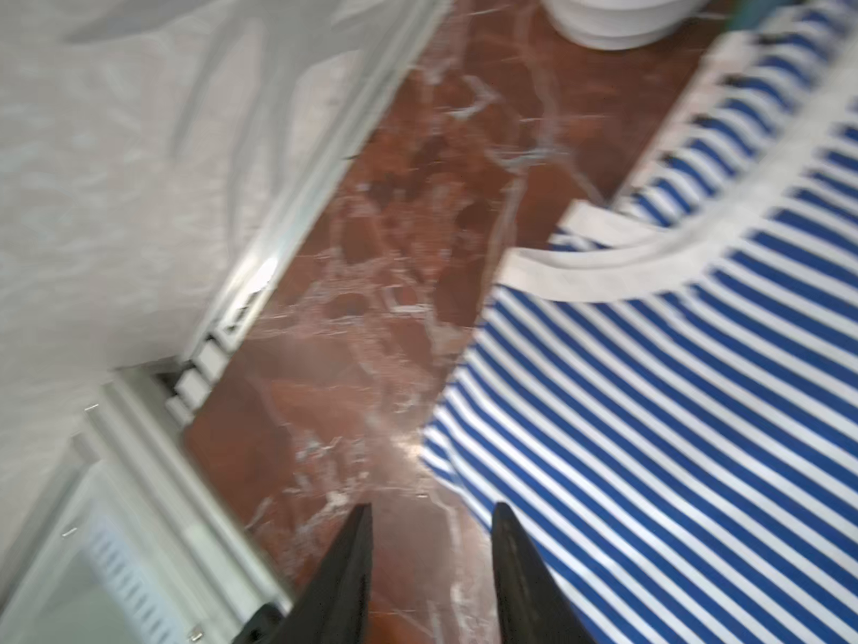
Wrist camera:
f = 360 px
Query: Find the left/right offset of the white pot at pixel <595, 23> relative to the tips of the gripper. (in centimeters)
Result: right: 8.4 centimeters
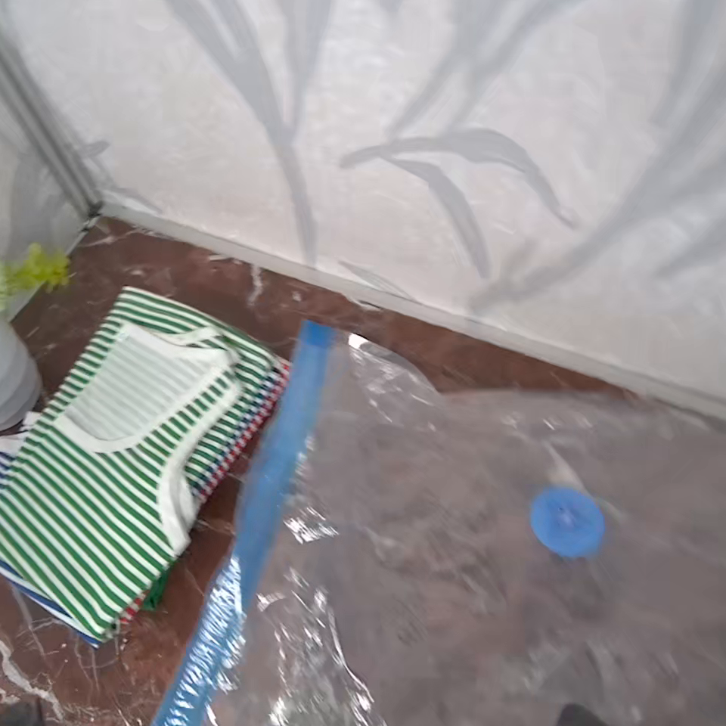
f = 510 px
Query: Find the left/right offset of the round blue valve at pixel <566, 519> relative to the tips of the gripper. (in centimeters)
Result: right: 21.9 centimeters
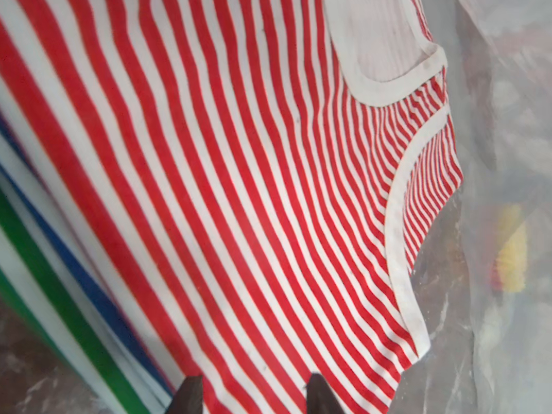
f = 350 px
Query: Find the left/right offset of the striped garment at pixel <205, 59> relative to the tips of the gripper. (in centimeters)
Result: left: 1.7 centimeters
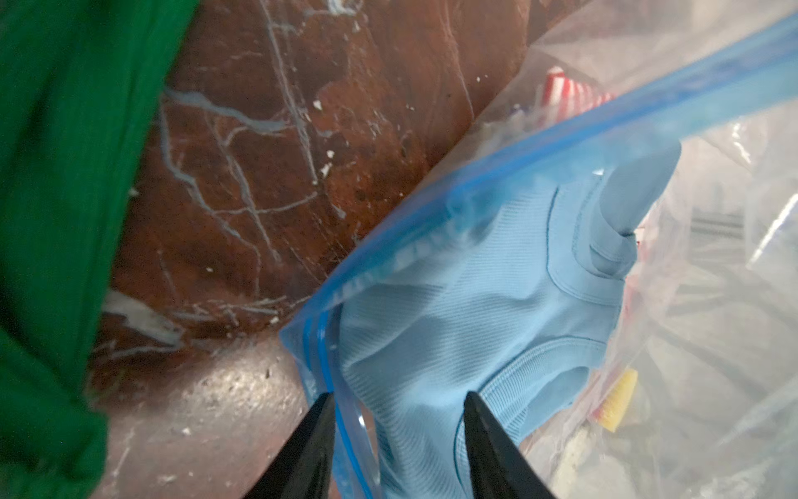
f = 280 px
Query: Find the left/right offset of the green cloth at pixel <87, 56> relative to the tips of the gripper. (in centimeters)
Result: left: 6.5 centimeters
